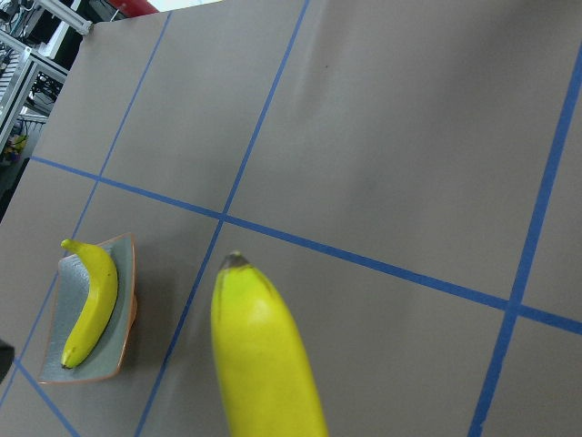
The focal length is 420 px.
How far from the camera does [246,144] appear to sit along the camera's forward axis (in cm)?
64.8

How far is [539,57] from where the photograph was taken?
43.0 cm

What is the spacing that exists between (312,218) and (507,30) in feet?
1.001

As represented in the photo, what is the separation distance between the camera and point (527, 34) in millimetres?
445

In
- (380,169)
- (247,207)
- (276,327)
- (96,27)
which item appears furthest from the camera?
(96,27)

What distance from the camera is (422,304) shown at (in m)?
0.423

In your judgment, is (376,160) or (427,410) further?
(376,160)

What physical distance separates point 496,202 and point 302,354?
0.329 m

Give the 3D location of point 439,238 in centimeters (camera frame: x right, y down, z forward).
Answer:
(15.3, 2.3, 43.3)

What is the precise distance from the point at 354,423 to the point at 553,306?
0.219 metres

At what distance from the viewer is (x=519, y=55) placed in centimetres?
44.3

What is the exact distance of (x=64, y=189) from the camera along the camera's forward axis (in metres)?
0.961

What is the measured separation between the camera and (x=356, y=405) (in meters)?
0.429

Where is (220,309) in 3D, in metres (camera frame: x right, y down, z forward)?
(-0.028, 0.036, 0.164)

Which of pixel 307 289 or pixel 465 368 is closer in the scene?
pixel 465 368

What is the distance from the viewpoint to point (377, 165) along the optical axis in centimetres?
50.2

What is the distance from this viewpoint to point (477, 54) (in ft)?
1.546

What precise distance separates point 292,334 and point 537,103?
1.281 ft

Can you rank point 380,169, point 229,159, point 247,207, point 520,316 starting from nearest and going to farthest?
point 520,316 → point 380,169 → point 247,207 → point 229,159

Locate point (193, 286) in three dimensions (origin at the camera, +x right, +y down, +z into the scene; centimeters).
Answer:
(-14.4, 10.2, 61.8)

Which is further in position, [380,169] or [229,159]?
[229,159]

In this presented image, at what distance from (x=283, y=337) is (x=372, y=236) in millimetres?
337

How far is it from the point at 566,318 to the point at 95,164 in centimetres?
88.7
